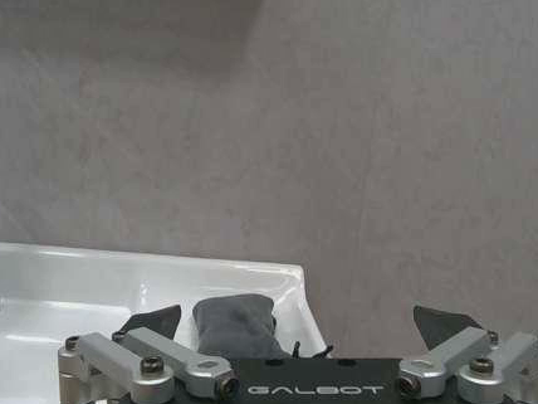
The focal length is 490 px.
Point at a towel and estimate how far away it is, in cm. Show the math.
Location: (235, 326)
Edge pixels: (195, 328), (276, 326)
Size in the image = √((276 - 195)² + (328 - 326)²) = 81 px
Physical size ≈ 9.0 cm
Distance from the camera = focal length × physical size / size in the image = 490 × 9.0 / 81 = 54.4 cm
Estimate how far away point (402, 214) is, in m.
0.707
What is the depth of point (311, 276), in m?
0.706
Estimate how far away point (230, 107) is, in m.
0.646
